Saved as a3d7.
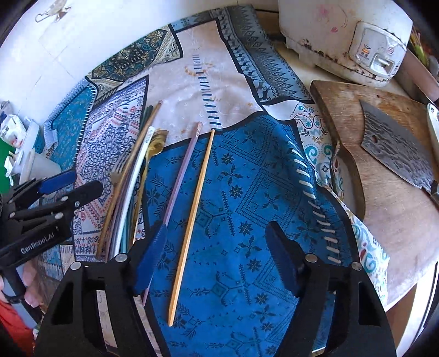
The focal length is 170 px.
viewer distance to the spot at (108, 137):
24 cm.
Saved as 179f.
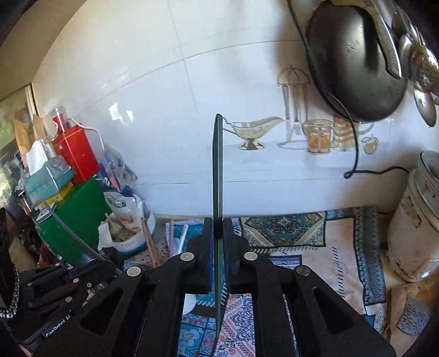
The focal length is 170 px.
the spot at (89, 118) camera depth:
40 cm.
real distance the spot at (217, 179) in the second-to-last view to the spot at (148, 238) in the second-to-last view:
10 cm.
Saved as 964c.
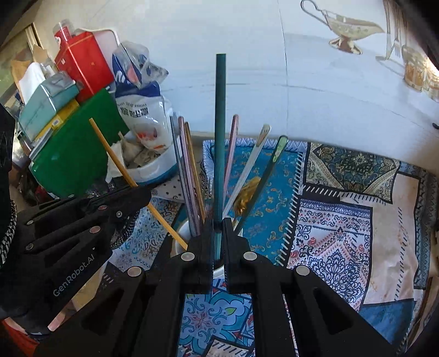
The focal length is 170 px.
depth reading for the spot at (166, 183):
36 cm.
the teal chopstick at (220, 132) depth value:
9 cm.
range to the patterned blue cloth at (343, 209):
25 cm.
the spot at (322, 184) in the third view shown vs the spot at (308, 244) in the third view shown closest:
The spot at (308, 244) in the third view shown.
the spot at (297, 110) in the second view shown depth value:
27 cm.
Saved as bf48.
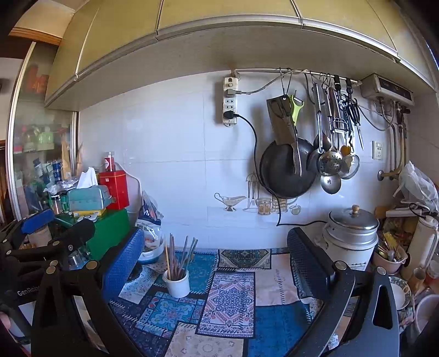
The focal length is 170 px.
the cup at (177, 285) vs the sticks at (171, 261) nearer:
The cup.
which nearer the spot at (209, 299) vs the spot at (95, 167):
The spot at (209, 299).
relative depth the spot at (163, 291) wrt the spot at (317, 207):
-10 cm.
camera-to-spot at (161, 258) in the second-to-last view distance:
29 cm.
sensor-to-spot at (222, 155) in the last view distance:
68 cm.
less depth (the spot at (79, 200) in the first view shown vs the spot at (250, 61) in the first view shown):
The spot at (79, 200) in the first view shown.
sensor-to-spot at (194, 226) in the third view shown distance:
22 cm.
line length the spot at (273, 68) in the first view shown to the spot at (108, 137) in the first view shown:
30 cm.
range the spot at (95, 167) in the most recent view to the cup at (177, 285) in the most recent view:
81 cm.
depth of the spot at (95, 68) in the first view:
27 cm.
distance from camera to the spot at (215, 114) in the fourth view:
65 cm.
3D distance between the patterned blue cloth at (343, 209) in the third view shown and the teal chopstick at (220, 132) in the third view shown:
31 cm.
